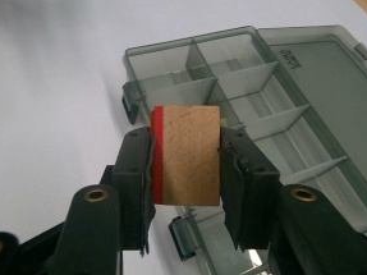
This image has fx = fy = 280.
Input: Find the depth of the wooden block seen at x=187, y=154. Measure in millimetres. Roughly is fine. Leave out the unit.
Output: 82
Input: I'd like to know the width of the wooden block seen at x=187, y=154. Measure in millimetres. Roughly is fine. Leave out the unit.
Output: 19
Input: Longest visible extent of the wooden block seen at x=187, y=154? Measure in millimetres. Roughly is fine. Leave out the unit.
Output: 30
